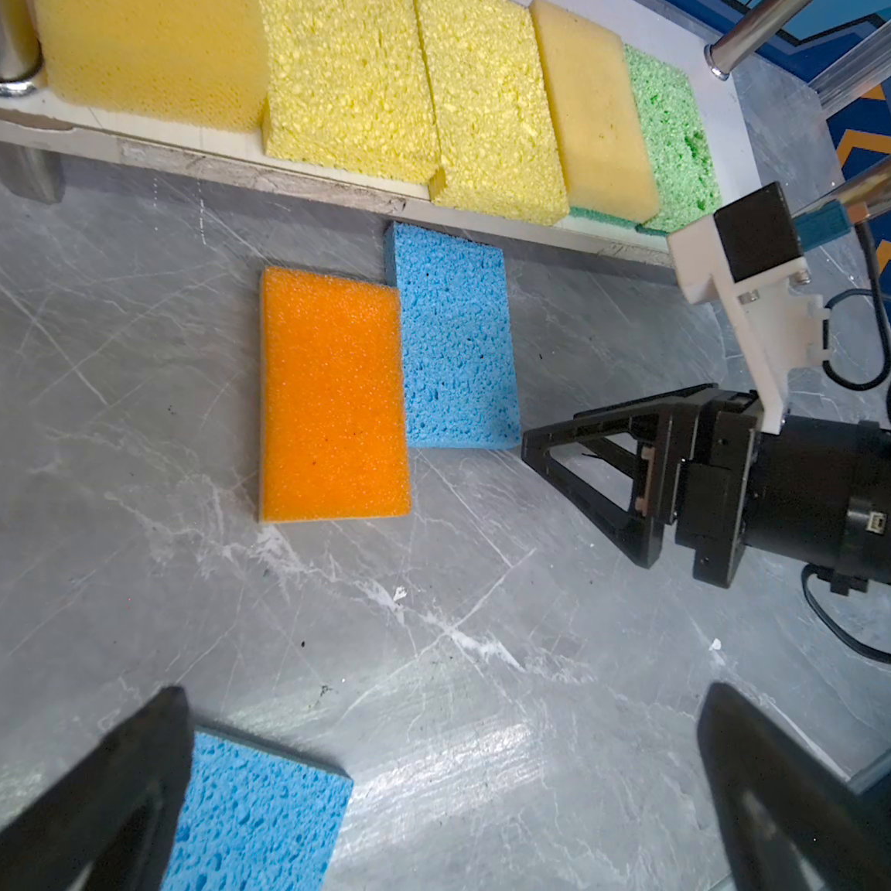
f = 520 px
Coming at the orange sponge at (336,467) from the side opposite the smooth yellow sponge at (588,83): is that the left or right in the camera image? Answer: left
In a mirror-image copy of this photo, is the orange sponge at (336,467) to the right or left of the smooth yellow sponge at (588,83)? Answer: right
